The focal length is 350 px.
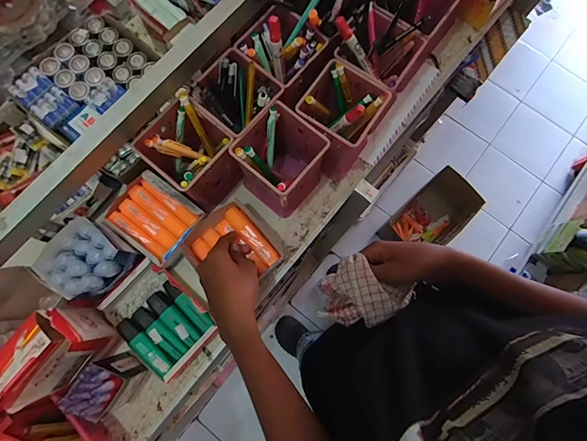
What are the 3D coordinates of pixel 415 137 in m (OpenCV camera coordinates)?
(0.515, -0.351, 1.469)

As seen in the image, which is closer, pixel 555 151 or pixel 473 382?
pixel 473 382

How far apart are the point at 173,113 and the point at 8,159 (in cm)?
30.5

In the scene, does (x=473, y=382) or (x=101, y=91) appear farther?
(x=101, y=91)

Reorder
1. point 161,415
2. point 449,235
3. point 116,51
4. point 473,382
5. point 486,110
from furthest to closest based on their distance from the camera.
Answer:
point 486,110
point 449,235
point 116,51
point 161,415
point 473,382

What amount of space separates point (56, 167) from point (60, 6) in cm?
110.6

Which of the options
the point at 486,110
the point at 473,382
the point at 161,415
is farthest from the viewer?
the point at 486,110

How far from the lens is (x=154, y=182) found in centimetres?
51.6

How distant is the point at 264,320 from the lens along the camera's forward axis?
1340mm

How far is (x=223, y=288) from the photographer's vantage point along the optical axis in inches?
16.70

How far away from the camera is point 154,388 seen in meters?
0.516

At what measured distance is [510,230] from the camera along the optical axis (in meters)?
1.553

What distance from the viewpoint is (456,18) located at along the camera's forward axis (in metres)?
0.649

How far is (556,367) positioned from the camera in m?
0.258

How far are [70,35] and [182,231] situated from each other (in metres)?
0.369

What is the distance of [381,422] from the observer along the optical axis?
310 mm

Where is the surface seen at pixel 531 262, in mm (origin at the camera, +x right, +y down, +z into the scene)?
(957, 168, 1398)

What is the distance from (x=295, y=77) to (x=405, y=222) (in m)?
1.156

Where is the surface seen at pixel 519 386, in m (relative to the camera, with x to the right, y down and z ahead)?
(0.173, 0.127, 0.266)

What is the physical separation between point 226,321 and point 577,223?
1447mm

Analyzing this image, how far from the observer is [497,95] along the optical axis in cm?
166.2

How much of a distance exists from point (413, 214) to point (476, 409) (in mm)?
1341

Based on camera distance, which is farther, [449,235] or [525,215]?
[525,215]
